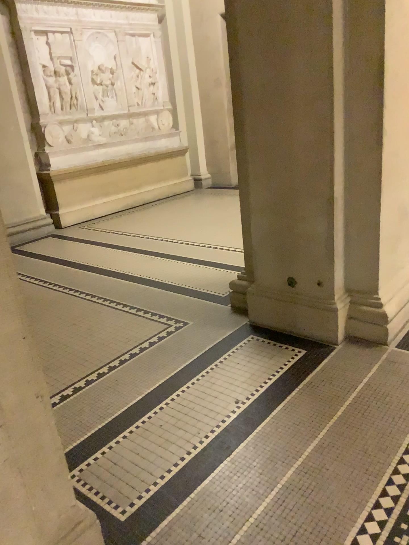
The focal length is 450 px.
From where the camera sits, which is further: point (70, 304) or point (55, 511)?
point (70, 304)

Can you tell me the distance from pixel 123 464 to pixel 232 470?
1.49ft

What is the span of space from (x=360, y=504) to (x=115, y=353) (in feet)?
5.40

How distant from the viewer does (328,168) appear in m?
2.34

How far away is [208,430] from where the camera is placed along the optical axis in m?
2.01

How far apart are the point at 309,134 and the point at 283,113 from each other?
188mm

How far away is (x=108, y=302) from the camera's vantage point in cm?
356

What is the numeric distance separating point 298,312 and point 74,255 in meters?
2.85

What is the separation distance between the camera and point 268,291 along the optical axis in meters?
2.81

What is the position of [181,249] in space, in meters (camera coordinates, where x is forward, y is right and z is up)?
(4.63, -0.23, 0.18)

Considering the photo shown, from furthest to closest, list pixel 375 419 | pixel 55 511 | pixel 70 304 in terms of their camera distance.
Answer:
1. pixel 70 304
2. pixel 375 419
3. pixel 55 511

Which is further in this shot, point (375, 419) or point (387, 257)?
point (387, 257)

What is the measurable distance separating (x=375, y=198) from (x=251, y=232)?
2.48ft

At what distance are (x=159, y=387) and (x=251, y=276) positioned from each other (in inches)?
37.2

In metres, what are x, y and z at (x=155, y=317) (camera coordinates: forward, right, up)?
(3.22, -0.34, -0.36)

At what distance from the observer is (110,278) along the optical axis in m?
4.05

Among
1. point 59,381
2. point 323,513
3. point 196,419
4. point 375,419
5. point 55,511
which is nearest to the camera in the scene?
point 55,511

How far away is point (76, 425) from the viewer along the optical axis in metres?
2.14

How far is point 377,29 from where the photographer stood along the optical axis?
2195mm

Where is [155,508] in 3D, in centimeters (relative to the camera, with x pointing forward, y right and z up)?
(164, -18, -88)

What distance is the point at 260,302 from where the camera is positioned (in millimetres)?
2832

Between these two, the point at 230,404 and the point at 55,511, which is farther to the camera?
the point at 230,404

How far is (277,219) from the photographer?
2.64 meters
